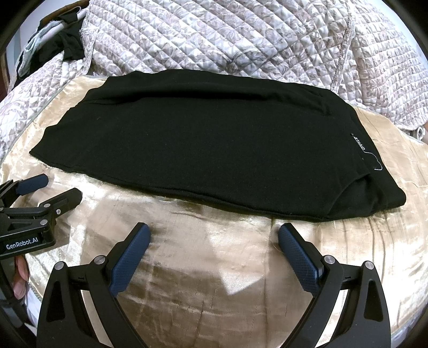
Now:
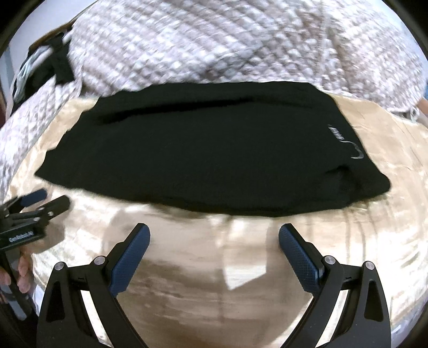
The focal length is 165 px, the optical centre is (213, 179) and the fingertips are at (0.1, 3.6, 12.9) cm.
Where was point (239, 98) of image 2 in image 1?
[258, 94]
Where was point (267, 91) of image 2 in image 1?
[288, 91]
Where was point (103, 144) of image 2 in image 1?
[112, 123]
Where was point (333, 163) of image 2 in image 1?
[359, 172]
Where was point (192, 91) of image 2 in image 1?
[210, 80]
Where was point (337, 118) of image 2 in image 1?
[356, 128]
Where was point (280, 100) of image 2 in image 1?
[300, 102]
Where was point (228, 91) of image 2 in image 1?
[247, 86]
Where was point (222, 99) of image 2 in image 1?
[241, 93]
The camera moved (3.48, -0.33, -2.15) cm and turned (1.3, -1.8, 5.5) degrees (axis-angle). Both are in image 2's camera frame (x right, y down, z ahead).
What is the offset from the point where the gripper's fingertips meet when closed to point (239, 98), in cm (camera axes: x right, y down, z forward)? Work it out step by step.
Same point in image 1: (258, 94)
Lens distortion: too large to triangulate
Depth ≈ 24.4 cm
Right of the camera ≈ 4.2 cm
Down from the camera ≈ -13.2 cm
From the fingertips = (right, down, depth) - fingertips = (4.2, -13.2, 24.4) - (0.1, 3.6, 12.9) = (4.1, -16.8, 11.5) cm
Between the fingers? no
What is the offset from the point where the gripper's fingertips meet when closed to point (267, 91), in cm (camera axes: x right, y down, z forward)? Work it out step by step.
Same point in image 1: (288, 91)
Lens distortion: too large to triangulate
Depth ≈ 25.4 cm
Right of the camera ≈ 9.8 cm
Down from the camera ≈ -15.8 cm
From the fingertips = (right, down, depth) - fingertips = (9.8, -15.8, 25.4) - (0.1, 3.6, 12.9) = (9.7, -19.4, 12.5) cm
Between the fingers? no
